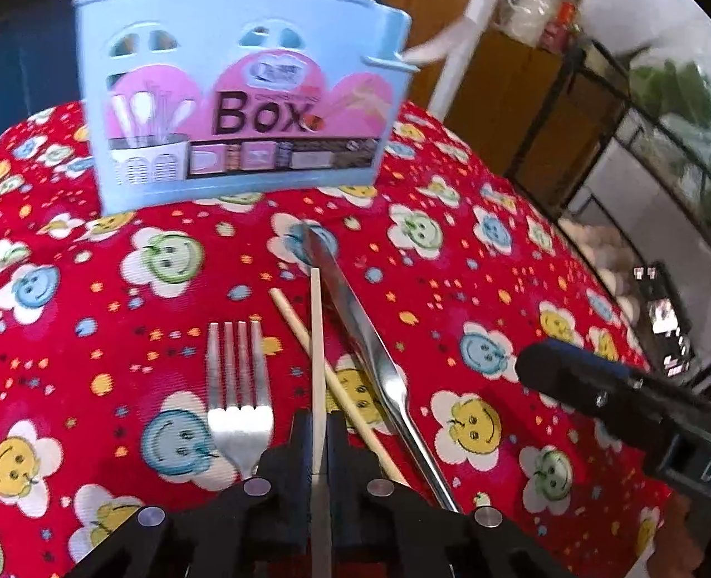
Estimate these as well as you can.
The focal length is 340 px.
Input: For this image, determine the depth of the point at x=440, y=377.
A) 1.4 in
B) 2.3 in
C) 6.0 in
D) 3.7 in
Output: C
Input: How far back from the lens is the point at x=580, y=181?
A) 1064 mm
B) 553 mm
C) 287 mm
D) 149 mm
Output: B
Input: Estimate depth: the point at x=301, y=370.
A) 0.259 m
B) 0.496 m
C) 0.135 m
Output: C
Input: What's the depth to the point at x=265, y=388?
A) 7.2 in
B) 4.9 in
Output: B
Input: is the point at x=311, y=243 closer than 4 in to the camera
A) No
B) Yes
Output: A
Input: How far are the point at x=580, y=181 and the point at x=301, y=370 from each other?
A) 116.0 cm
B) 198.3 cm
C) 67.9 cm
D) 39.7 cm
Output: C
